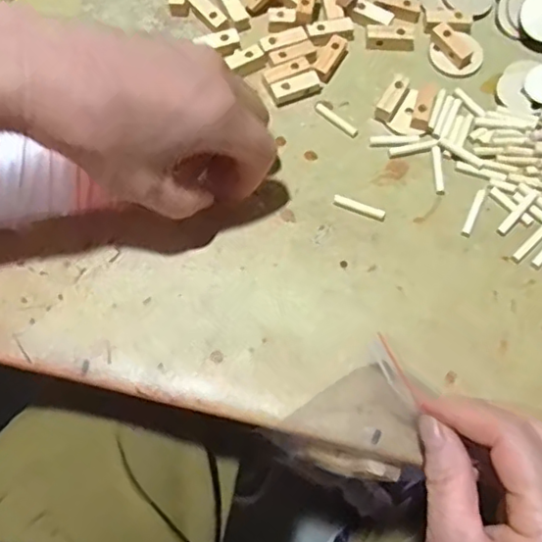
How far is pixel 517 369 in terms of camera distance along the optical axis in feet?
1.04

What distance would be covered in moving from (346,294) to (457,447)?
0.10 meters

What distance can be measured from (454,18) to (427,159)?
0.10 metres

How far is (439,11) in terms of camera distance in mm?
392

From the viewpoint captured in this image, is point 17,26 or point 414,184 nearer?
point 17,26

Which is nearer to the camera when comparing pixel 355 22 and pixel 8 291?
pixel 8 291

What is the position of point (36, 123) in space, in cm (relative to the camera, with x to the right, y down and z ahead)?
(-9.5, -6.0, 24.5)

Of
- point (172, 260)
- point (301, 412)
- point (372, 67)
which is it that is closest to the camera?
point (301, 412)

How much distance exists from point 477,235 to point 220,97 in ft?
0.56

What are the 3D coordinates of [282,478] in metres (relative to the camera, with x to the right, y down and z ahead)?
(0.017, 0.296, 0.863)

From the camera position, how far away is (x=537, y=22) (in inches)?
15.12

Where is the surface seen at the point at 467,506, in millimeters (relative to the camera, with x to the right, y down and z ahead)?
(83, 99, 254)

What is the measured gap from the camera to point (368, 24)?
390mm

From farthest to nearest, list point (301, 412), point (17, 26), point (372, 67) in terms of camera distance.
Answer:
1. point (372, 67)
2. point (301, 412)
3. point (17, 26)

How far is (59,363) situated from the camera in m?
0.32

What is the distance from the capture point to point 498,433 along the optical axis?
0.808ft

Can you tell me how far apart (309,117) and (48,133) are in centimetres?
17.4

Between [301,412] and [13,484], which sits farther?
[13,484]

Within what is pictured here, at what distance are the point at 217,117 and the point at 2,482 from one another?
31.1 centimetres

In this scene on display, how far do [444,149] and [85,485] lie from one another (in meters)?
0.33

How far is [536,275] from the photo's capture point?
33.7cm

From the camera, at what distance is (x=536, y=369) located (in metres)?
0.32

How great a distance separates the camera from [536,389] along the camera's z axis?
0.31 m
